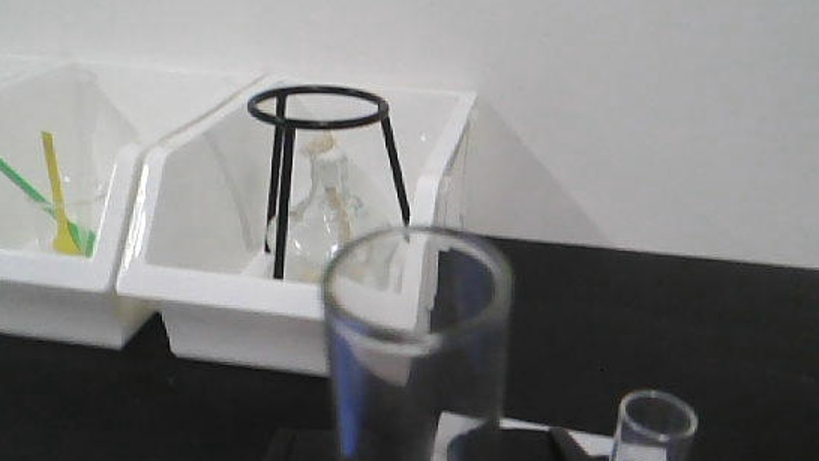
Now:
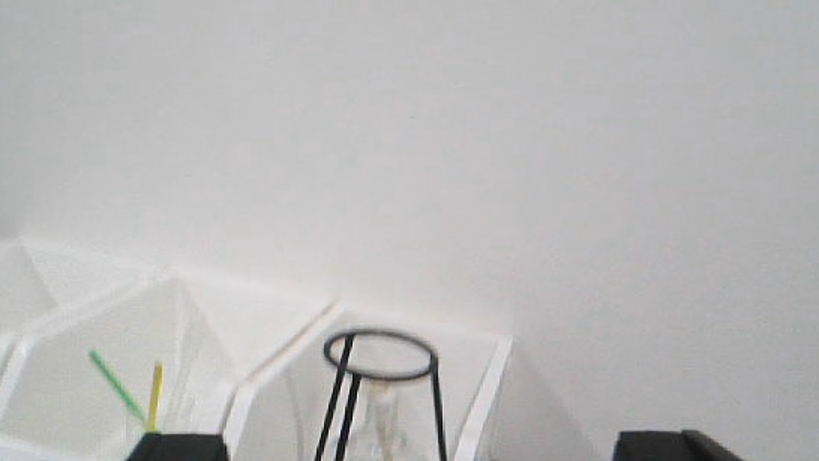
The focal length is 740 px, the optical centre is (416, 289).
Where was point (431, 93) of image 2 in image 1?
out of view
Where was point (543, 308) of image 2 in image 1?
[508, 50]
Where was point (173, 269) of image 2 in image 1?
[70, 53]
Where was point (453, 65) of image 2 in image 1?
out of view
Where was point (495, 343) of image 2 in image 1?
[456, 98]
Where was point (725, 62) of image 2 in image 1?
out of view
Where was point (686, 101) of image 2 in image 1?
out of view
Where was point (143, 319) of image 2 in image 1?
[40, 108]
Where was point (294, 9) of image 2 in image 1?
out of view
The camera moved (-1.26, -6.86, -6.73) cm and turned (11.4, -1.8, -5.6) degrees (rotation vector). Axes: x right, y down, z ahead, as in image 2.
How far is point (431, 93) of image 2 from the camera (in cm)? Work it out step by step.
In image 1: out of view, so can't triangulate
Depth by eye: about 57.3 cm
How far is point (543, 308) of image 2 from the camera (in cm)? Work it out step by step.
In image 1: (508, 50)
Lens distortion: small
Without the rotation = (508, 50) rotated by (-11.4, 1.8, 5.6) degrees = (543, 214)
Shift in y = 214 - 308 = -94 px
Pixels from centre = 214 - 289 = -75 px
Depth = (focal length * move down - pixels from centre * move ahead) / shift = (740 * (-6.86) - (-75) * (-6.73)) / (-94) = (-5076.4 - 504.75) / (-94) = -5581.15 / (-94) = 59.4 cm
